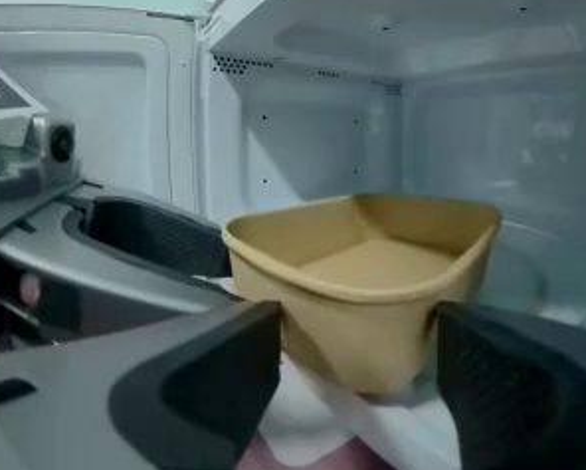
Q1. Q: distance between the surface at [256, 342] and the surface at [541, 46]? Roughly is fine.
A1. 29 centimeters

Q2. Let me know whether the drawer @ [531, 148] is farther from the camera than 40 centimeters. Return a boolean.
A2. Not in this picture

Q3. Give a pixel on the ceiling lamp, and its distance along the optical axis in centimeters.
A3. Ceiling lamp not found

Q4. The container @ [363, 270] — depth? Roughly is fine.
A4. 16 centimeters

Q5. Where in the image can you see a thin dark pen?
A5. Not visible

